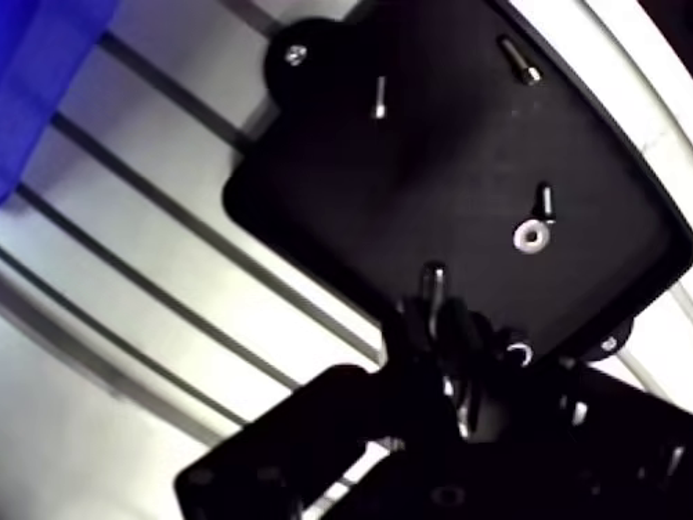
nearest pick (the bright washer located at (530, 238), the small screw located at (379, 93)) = the small screw
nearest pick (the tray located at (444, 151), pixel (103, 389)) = the tray located at (444, 151)
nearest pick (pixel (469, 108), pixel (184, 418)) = pixel (469, 108)
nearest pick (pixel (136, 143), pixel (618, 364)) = pixel (136, 143)
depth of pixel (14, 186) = 243 millimetres
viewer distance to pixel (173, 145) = 236 millimetres
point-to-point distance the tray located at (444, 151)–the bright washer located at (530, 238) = 63 millimetres
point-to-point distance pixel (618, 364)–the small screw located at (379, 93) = 217 millimetres
